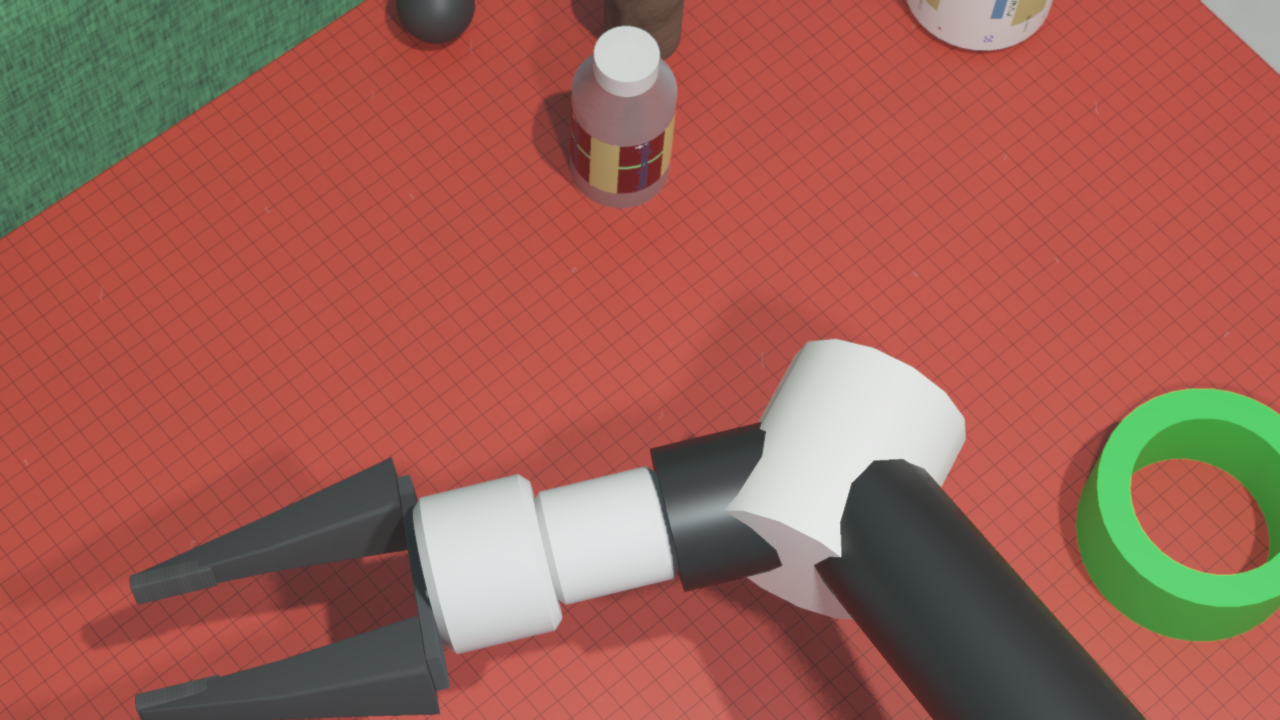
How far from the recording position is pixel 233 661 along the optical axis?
3.614ft

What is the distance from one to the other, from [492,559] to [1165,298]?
41.2 cm

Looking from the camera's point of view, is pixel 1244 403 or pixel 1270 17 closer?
pixel 1244 403

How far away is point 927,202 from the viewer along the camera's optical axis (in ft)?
3.989

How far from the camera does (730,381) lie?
3.839ft

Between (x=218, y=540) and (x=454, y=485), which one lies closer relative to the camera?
(x=218, y=540)

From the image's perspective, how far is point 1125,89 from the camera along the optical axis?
1.248 m

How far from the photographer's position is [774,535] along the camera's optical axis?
95.6 centimetres

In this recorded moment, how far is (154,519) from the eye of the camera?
3.704 ft

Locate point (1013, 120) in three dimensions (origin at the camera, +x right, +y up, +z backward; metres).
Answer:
(0.188, 0.121, -1.238)

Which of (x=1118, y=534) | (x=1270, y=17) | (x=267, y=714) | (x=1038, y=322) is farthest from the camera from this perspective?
(x=1270, y=17)

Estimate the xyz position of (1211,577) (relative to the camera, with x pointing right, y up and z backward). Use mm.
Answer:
(253, -96, -1086)

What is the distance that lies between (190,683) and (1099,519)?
0.411 meters

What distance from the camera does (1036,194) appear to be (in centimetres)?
122.0

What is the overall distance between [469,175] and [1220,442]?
0.383m

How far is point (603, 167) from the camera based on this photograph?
117.4cm

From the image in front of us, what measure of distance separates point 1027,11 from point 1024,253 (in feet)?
0.403
